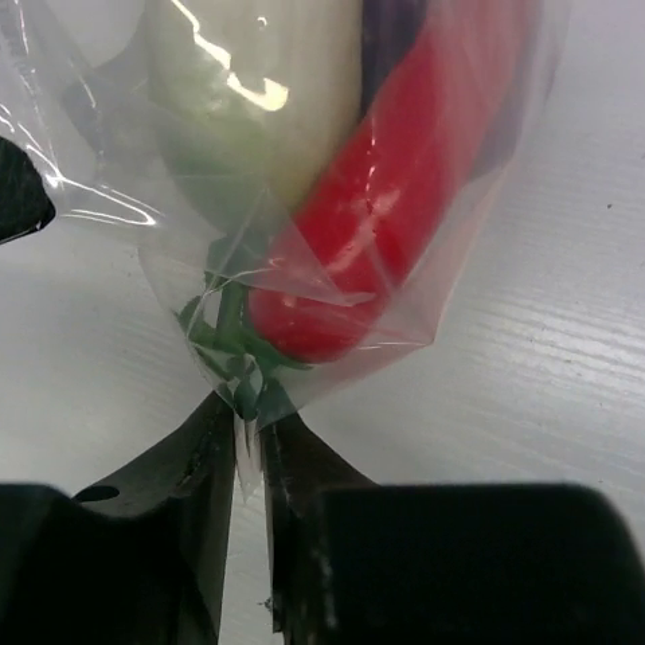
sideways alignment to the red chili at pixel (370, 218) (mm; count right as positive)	+30
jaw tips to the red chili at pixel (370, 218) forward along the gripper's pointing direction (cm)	2
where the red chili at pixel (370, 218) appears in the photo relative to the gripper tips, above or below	above
